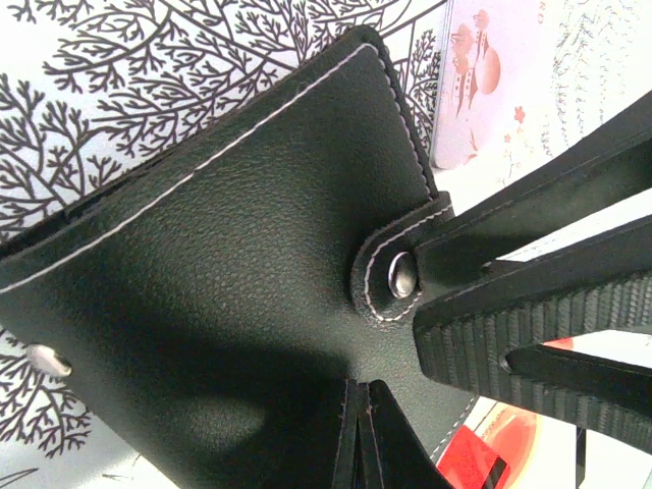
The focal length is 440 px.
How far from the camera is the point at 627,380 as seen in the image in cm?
7.4

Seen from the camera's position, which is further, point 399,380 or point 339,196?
point 399,380

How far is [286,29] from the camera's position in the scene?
0.287 ft

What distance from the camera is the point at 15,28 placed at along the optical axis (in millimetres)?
64

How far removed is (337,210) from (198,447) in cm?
4.9

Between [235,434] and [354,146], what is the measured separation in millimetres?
58

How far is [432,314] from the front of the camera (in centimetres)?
7.6

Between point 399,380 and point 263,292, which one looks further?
point 399,380

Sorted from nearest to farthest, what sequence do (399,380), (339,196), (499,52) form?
(339,196) < (399,380) < (499,52)

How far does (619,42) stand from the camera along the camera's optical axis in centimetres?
17.5

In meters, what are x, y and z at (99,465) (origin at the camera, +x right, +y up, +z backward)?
(-0.041, -0.040, -0.082)

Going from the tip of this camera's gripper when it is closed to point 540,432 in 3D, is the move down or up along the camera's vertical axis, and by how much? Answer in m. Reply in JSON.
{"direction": "down", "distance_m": 0.053}

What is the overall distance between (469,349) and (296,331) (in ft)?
0.10

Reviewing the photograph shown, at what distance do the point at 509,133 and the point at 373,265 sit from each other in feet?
0.26

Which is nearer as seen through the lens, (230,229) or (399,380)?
(230,229)

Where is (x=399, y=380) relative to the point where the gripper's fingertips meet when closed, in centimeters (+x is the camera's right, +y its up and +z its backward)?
(1.1, 0.2, -1.0)

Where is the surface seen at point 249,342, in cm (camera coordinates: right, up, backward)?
(-1.4, -1.7, -7.9)

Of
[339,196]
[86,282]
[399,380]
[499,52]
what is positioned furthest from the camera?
[499,52]

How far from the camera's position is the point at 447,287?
9.5 centimetres

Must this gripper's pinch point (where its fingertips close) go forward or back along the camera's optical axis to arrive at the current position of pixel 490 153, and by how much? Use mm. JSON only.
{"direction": "forward", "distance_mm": 37}

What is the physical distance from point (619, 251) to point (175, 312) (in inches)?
2.59

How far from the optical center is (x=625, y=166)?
0.07 meters

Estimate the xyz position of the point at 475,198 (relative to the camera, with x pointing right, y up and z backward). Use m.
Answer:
(0.046, 0.014, -0.133)

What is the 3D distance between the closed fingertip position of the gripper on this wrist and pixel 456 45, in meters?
0.09

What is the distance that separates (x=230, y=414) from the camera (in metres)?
0.08

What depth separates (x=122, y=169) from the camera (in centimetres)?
7.5

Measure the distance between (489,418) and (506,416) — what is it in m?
0.01
